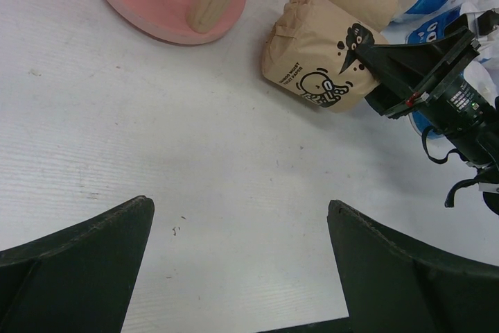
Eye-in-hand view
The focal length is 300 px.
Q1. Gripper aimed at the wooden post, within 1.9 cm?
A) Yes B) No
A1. B)

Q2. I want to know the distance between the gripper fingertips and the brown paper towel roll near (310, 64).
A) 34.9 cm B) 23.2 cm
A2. B)

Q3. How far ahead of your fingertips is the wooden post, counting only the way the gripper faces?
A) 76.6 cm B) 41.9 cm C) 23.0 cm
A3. C)

